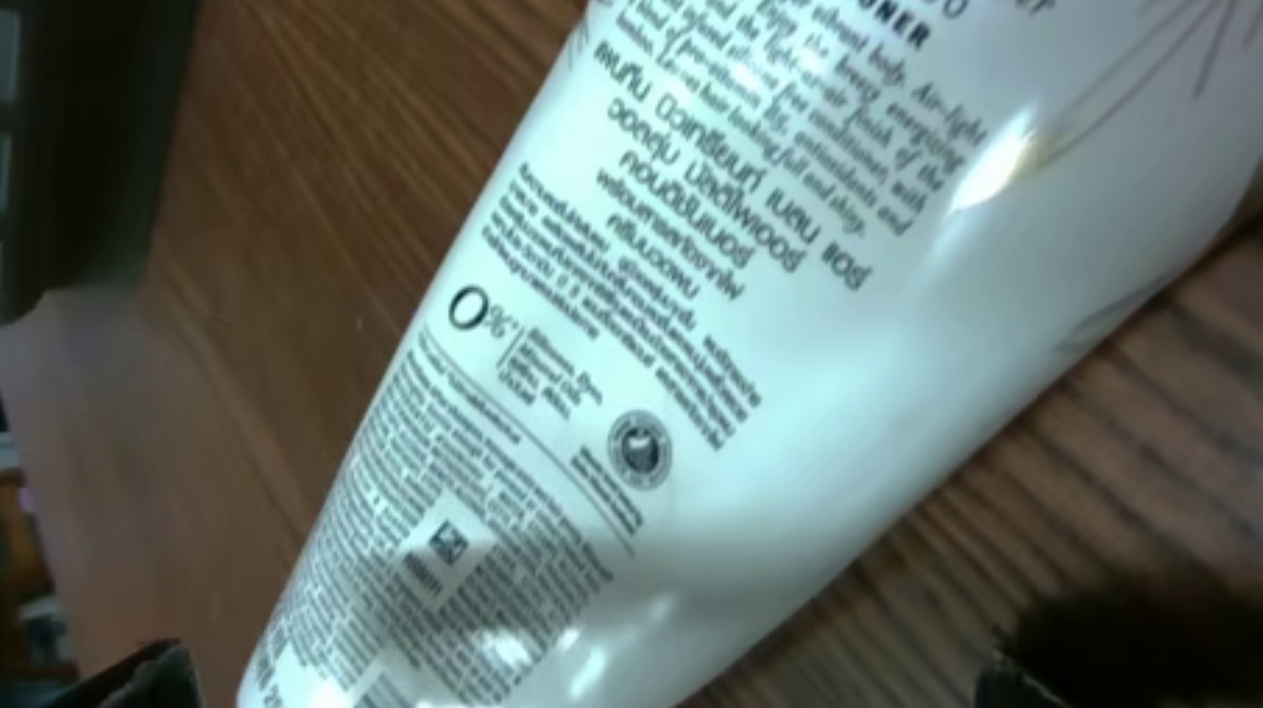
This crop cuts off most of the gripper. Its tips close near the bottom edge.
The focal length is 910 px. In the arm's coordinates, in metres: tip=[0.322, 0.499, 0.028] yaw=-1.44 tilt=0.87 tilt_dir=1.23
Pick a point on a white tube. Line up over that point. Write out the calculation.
White tube: pixel (935, 87)
Where the gripper would land: (645, 667)
Offset right in the picture: about 0.031 m
Offset up in the picture: about 0.058 m
Picture right, in the arm's axes = (cos(yaw), sin(yaw)) = (cos(-1.44), sin(-1.44)) = (0.130, -0.991)
Picture up, in the arm's axes = (-sin(yaw), cos(yaw)) = (0.991, 0.130)
Move = offset right * picture right + offset up * picture up = 0.031 * (0.130, -0.991) + 0.058 * (0.991, 0.130) = (0.062, -0.023) m
Goal = tip + move = (0.322, 0.499) + (0.062, -0.023) = (0.384, 0.476) m
Distance to move = sqrt(0.062^2 + (-0.023)^2) = 0.066 m
Lined up before moving (within 0.02 m)? 0.066 >= 0.02, so no
